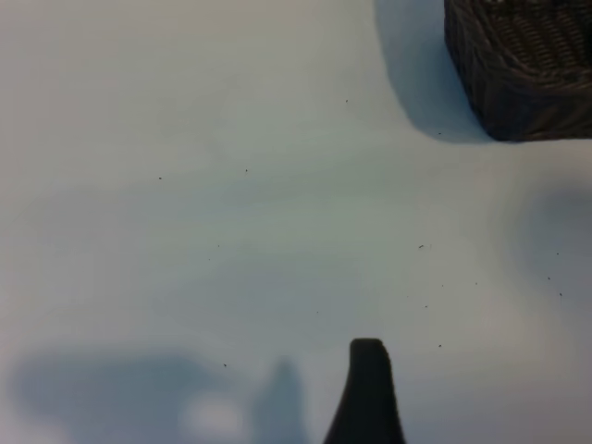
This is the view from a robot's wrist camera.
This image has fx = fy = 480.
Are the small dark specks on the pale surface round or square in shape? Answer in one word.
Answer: round
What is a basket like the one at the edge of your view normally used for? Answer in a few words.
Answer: holding or storing things
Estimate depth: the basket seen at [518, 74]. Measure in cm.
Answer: about 32.2 centimetres
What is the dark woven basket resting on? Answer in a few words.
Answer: a pale, speckled surface
